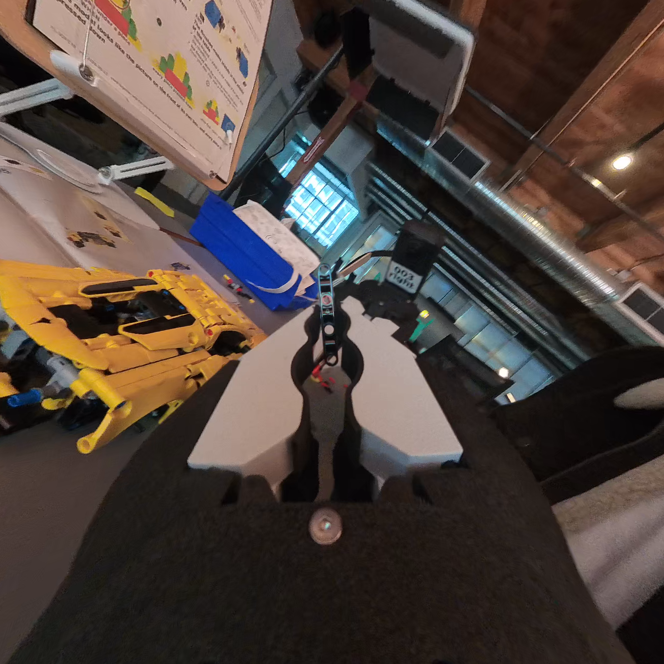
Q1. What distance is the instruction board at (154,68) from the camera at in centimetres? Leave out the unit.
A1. 33.6

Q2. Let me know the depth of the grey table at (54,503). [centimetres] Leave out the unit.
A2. 12.4

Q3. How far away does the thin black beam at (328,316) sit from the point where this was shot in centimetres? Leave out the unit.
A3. 13.7

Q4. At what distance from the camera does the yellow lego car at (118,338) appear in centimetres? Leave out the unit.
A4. 15.4

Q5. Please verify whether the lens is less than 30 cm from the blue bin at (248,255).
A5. No

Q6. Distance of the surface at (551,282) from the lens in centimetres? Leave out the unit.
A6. 470.5

